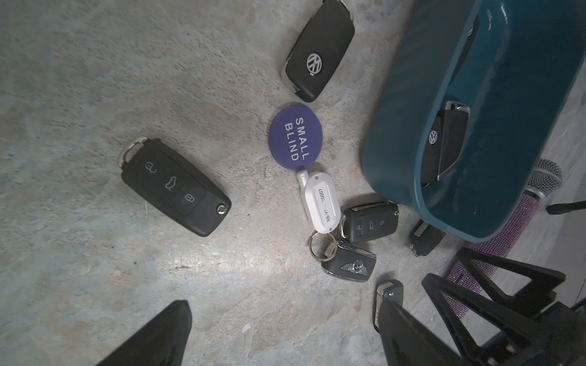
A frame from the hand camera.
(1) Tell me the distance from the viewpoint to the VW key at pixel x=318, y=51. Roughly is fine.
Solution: 142 mm.
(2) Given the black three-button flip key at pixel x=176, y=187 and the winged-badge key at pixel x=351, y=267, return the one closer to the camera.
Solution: The black three-button flip key.
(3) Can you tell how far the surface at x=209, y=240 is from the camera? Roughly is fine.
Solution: 156 mm.
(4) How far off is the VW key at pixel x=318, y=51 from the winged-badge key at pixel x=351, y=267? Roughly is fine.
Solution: 173 mm.
